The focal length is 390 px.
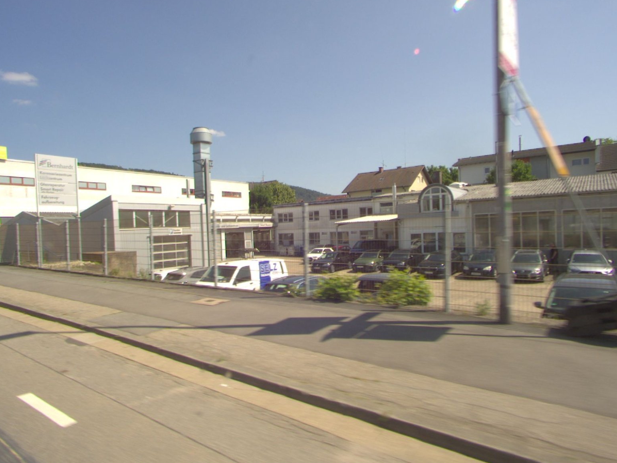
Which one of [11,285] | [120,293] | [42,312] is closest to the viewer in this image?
[42,312]

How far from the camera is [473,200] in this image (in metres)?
27.9

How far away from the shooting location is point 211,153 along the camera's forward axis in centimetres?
2695

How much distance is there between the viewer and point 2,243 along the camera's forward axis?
1686cm

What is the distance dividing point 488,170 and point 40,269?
6246 centimetres

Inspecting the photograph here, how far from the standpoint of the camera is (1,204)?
37781mm

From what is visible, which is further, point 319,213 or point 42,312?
point 319,213

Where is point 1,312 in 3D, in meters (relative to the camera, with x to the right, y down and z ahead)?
(-6.11, 1.54, 7.45)

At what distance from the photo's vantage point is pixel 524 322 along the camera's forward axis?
41.4 feet

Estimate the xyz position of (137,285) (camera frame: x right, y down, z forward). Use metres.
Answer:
(-4.16, 1.26, 9.34)

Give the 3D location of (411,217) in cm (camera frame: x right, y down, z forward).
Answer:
(776, -100, 3019)

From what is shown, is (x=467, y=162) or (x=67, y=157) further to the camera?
(x=467, y=162)

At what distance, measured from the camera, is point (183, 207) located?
961 inches

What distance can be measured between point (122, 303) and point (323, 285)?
3.97 metres

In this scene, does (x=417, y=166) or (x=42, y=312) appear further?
(x=417, y=166)

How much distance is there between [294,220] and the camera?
50080 mm

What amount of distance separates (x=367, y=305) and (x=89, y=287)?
6.82 meters

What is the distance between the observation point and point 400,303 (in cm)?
616

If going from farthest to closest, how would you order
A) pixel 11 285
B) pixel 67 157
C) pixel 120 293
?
pixel 67 157 > pixel 11 285 > pixel 120 293

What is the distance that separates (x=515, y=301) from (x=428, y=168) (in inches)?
3115

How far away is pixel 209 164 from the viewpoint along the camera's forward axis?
26150 millimetres

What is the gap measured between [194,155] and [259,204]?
41.0m

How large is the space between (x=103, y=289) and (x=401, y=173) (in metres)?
68.6
